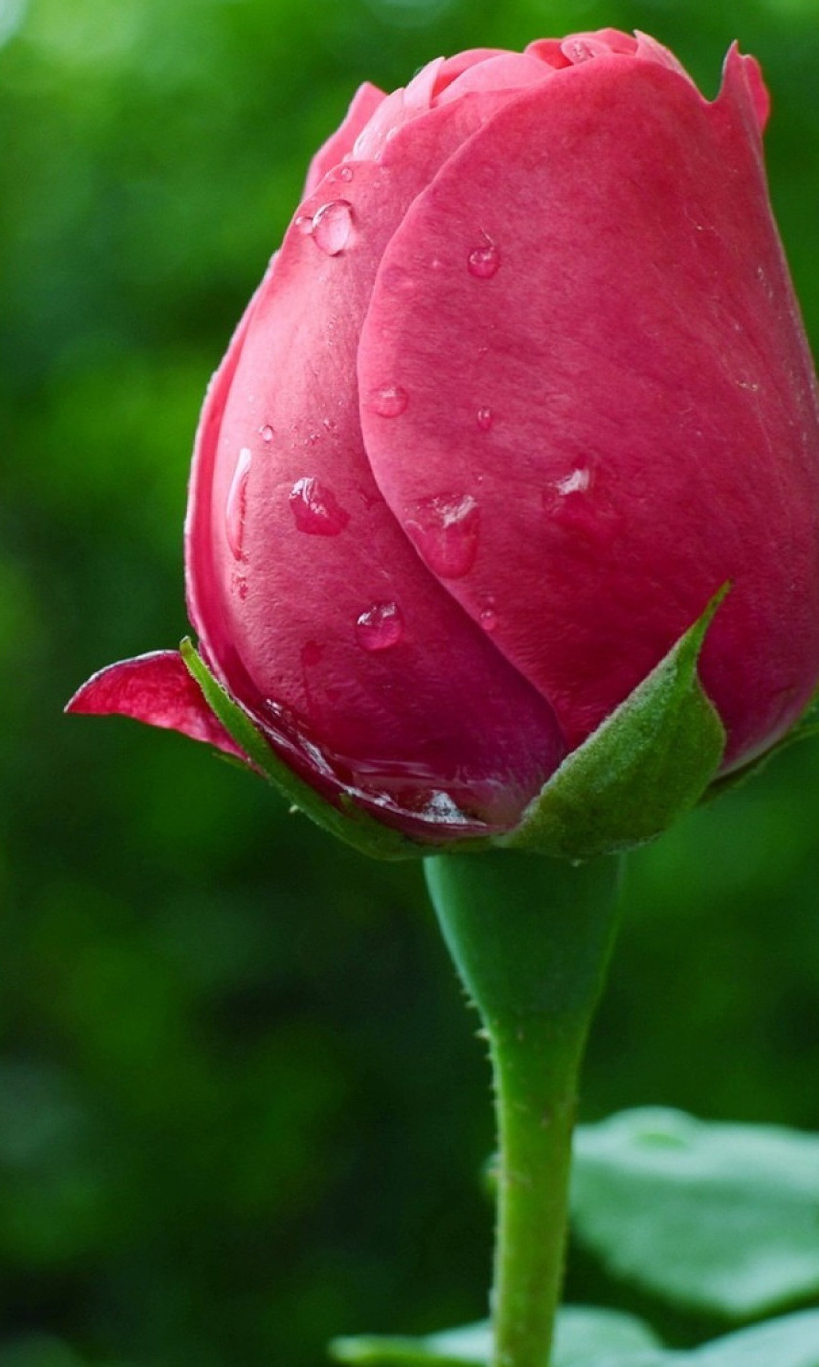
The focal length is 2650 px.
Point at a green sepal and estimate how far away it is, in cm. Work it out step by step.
Pixel: (632, 763)
Edge pixels: (553, 856), (728, 585)
Apparent size = √((728 − 553)² + (856 − 585)²) = 323 px
Actual size ≈ 1.8 cm
Depth = focal length × actual size ÷ apparent size = 2650 × 1.8 ÷ 323 = 14.8 cm
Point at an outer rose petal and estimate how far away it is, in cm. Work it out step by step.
Pixel: (335, 532)
Edge pixels: (302, 209), (401, 800)
Apparent size = √((401 − 302)² + (800 − 209)²) = 599 px
Actual size ≈ 3.4 cm
Depth = focal length × actual size ÷ apparent size = 2650 × 3.4 ÷ 599 = 15.0 cm
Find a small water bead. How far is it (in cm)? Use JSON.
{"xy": [237, 503], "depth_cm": 15.3}
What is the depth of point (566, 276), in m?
0.14
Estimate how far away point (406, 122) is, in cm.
15.0
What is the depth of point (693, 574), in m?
0.15
